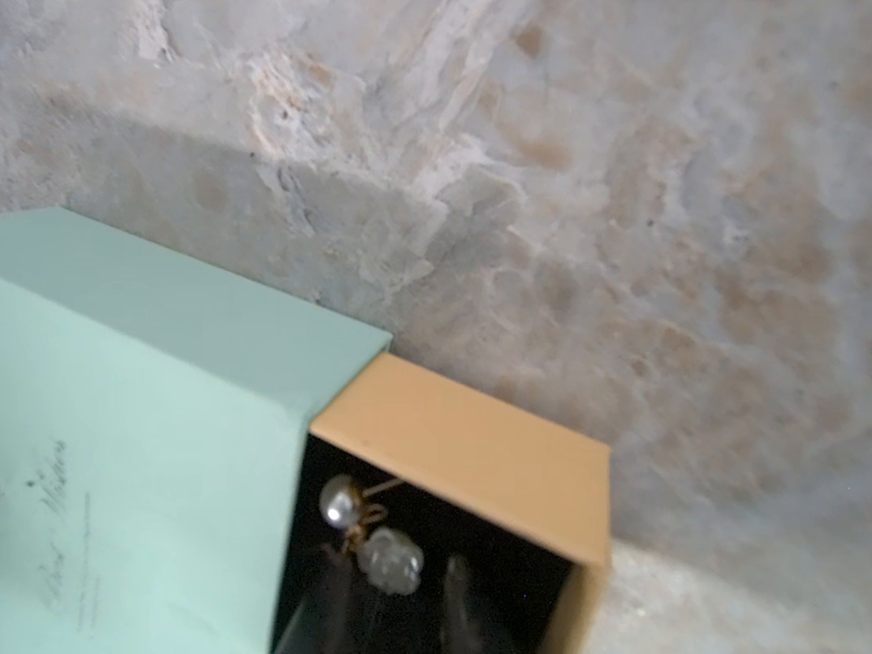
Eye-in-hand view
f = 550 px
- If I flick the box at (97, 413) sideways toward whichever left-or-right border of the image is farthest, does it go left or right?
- Right
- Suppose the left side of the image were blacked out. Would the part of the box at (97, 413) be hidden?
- Yes
